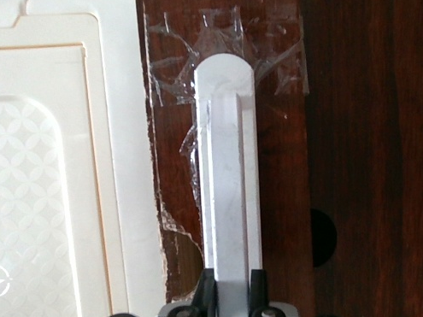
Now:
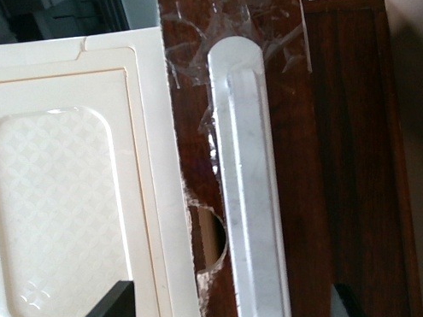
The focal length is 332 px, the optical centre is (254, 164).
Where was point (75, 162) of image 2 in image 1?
[10, 173]
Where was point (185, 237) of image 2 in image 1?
[159, 284]
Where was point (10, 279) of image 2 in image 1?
out of view
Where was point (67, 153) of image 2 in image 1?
[0, 160]
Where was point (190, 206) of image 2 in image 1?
moved
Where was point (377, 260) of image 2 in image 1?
out of view
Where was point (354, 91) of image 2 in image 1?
[409, 96]
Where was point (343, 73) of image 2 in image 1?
[395, 69]
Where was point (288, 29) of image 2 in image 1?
moved
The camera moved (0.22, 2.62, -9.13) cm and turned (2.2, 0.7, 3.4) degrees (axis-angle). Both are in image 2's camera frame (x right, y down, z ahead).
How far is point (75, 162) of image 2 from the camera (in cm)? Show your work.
Same point in image 1: (10, 173)
Lens distortion: small
With the camera's turn undone = (10, 173) rotated by (-2.2, -0.7, -3.4) degrees = (4, 201)
Disparity in x = 4 - 75 = -71 px
Pixels from centre = 4 - 254 = -250 px
Depth = (focal length * move right - pixels from centre * move ahead) / disparity = (332 * 0.22 - (-250) * (-9.13)) / (-71) = (73.04 - 2282.5) / (-71) = -2209.46 / (-71) = 31.1 cm
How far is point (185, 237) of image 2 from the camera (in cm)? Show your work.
Same point in image 1: (159, 284)
Lens distortion: small
With the camera's turn undone = (159, 284) rotated by (-2.2, -0.7, -3.4) degrees = (161, 305)
Disparity in y = 305 - 237 = 68 px
Pixels from centre = 305 - 164 = 141 px
Depth = (focal length * move down - pixels from centre * move ahead) / disparity = (332 * 2.62 - 141 * (-9.13)) / 68 = (869.84 - (-1287.33)) / 68 = 2157.17 / 68 = 31.7 cm
